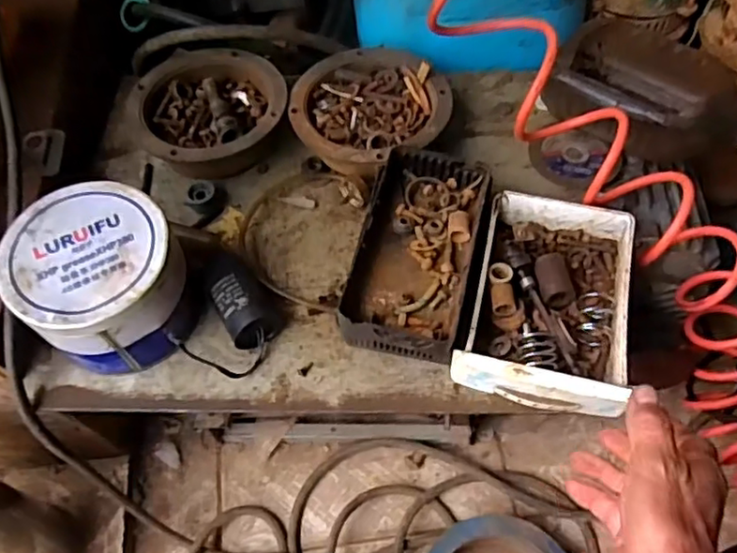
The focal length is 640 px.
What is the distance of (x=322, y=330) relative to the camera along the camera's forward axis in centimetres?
53.0

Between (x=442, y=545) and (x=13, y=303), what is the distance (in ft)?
1.37

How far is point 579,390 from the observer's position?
17.68 inches

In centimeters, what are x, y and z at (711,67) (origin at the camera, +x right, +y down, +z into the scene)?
(31.8, -19.4, 58.9)

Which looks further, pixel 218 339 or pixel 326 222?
pixel 326 222

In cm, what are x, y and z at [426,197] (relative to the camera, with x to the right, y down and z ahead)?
(5.0, -6.9, 55.0)

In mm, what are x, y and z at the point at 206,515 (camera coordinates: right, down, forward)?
(-169, 251, 665)

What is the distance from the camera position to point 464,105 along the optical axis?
66.2 cm

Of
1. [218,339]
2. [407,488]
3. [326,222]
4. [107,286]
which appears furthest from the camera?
[407,488]

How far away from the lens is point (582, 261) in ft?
1.78

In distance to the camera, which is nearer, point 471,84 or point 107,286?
point 107,286

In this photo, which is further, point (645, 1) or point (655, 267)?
point (645, 1)

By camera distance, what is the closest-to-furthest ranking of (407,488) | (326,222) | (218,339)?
(218,339) < (326,222) < (407,488)

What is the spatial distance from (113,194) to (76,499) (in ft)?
1.18

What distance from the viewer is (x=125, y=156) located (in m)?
0.64

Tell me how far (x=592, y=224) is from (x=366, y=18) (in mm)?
339

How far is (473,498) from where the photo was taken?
2.172ft

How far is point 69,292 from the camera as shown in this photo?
0.45 m

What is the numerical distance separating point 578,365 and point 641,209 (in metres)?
0.23

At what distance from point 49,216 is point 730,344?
600mm

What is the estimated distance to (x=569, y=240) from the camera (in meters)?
0.55

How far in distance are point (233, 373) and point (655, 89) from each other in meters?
0.50

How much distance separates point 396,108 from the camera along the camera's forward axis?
0.62 metres
